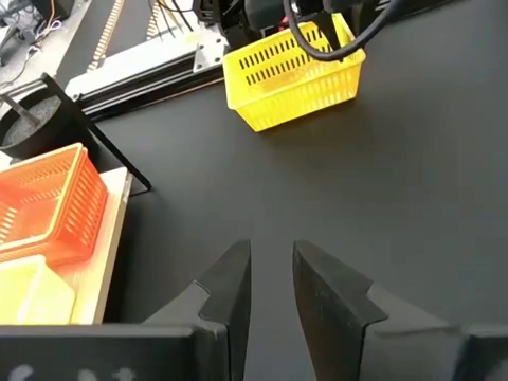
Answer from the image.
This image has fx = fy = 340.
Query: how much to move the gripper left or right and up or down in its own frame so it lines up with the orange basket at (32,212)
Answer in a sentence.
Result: The alignment correction needed for the orange basket at (32,212) in the gripper frame is 10.7 inches left and 4.4 inches down.
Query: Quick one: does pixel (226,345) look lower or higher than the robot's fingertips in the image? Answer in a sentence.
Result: In the image, pixel (226,345) appears lower than the robot's fingertips.
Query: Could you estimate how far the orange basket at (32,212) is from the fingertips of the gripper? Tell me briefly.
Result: 16.3 inches in a straight line.
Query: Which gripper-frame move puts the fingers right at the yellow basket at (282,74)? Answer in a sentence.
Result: Head 1.7 inches right, 1.9 inches up and 14.9 inches forward.
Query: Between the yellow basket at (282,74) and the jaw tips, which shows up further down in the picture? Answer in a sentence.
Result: In the picture, the jaw tips appear further down.
